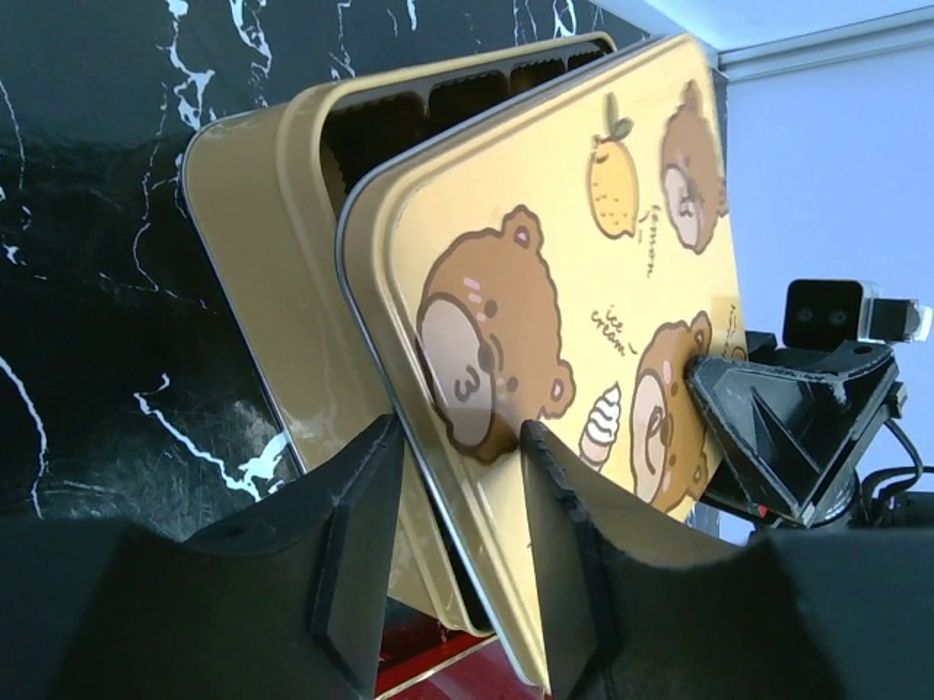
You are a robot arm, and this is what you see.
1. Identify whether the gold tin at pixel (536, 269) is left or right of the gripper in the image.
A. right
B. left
A
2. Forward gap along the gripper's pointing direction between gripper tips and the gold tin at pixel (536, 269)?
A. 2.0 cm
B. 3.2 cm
B
